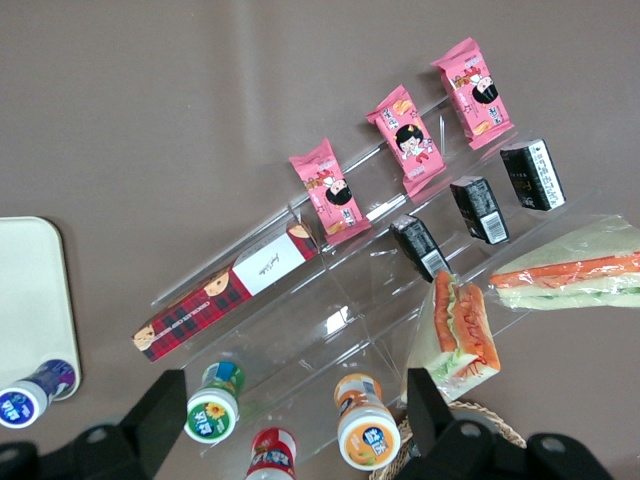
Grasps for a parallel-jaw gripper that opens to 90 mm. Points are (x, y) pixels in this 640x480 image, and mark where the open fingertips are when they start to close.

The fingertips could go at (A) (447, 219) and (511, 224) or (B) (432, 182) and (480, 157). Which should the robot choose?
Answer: A

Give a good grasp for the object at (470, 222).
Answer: [[451, 220], [497, 195]]

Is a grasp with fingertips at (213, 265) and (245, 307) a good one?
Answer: Yes

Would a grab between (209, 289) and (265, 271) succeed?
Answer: No

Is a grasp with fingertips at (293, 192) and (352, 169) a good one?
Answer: Yes

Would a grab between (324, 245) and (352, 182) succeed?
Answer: No

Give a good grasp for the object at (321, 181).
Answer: [[297, 187], [360, 198]]

